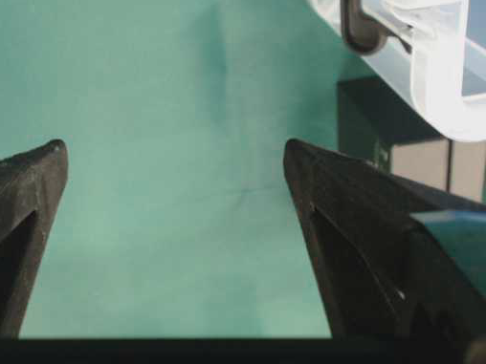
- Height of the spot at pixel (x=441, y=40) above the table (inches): 6.5
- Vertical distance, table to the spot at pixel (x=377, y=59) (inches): 4.1
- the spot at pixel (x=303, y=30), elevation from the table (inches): 0.0
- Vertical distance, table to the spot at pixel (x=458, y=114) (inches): 6.5
